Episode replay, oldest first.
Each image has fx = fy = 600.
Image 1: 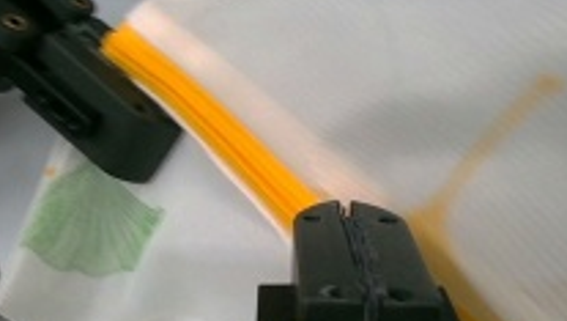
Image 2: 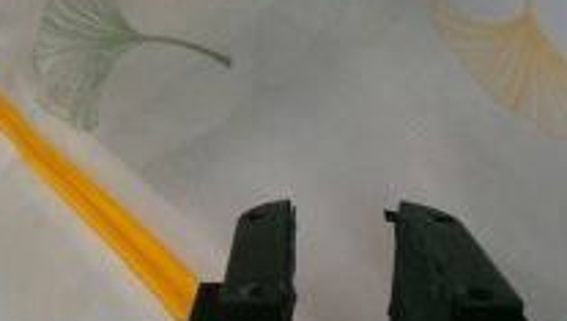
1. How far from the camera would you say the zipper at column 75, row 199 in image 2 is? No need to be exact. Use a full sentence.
Relative to the camera, the zipper at column 75, row 199 in image 2 sits at a depth of 0.20m.
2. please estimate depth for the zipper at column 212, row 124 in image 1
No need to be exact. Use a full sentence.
The z-distance from the camera to the zipper at column 212, row 124 in image 1 is 0.17m.
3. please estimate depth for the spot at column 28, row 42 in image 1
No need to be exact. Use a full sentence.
From the lens, the spot at column 28, row 42 in image 1 is about 0.17m away.
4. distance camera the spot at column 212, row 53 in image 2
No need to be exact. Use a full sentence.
The spot at column 212, row 53 in image 2 is at a depth of 0.22m.
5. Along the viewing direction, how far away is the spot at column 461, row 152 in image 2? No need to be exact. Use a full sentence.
The camera depth at the spot at column 461, row 152 in image 2 is 0.19m.
